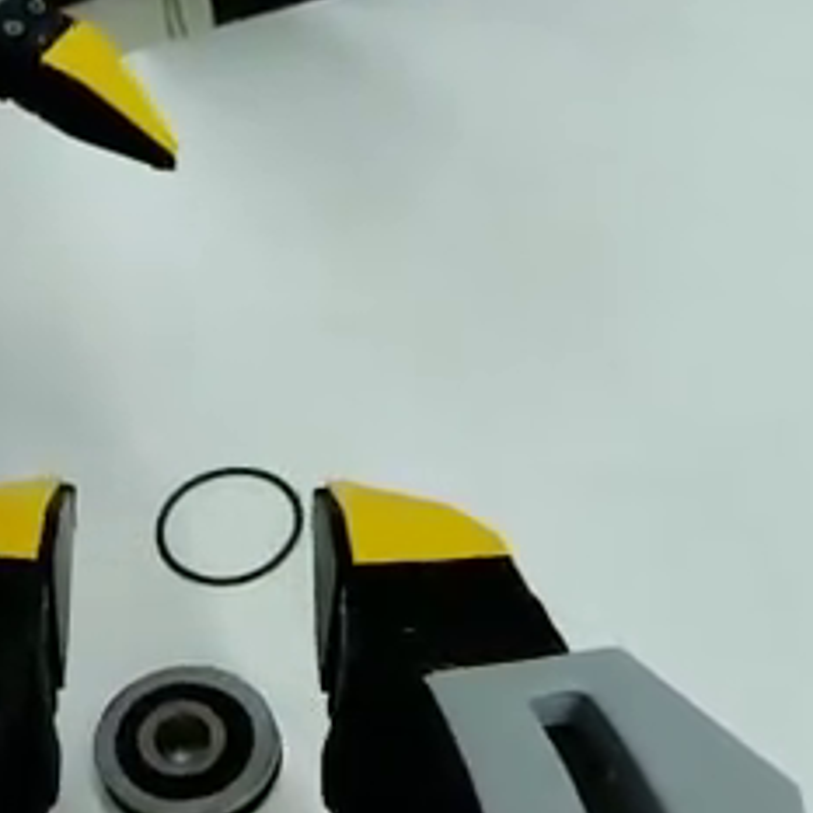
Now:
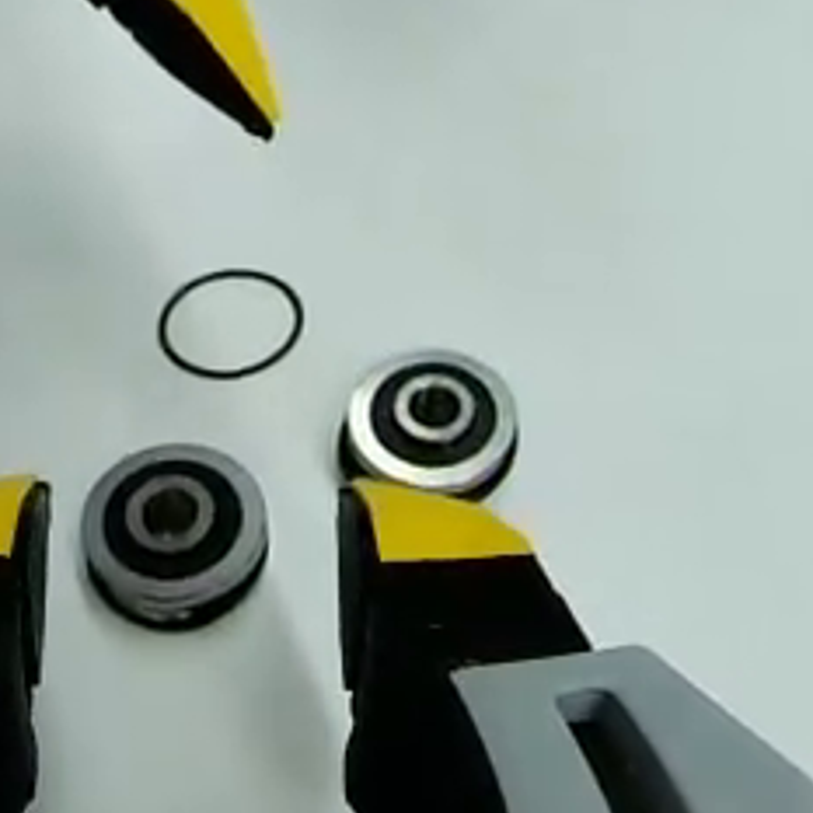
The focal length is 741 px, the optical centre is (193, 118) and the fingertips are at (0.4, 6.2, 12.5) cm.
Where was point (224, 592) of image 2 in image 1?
[238, 807]
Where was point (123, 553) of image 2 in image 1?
[138, 776]
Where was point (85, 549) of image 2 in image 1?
[100, 765]
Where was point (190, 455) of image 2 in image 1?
[198, 677]
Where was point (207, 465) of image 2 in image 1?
[216, 688]
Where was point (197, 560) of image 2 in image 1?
[210, 781]
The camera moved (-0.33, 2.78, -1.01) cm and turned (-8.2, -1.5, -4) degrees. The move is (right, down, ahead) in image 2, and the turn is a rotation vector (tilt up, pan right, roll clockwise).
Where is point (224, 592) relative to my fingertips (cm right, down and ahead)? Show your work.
Same point in image 1: (238, 807)
Lens distortion: too large to triangulate
Depth by eye: about 13.4 cm
Right of the camera: about 0.6 cm
Down from the camera: about 10.1 cm
Offset = (right, down, depth) - fingertips = (0.6, 10.1, 13.4) - (0.4, 6.2, 12.5) = (0.2, 3.9, 0.9) cm
If I closed now, would that point be between the fingertips? no
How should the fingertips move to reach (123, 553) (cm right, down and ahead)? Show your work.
Same point in image 1: (138, 776)
Lens distortion: too large to triangulate
Depth by eye: about 14.2 cm
Right of the camera: about -1.5 cm
Down from the camera: about 9.5 cm
Offset = (right, down, depth) - fingertips = (-1.5, 9.5, 14.2) - (0.4, 6.2, 12.5) = (-1.9, 3.3, 1.7) cm
If I closed now, would that point be between the fingertips? no
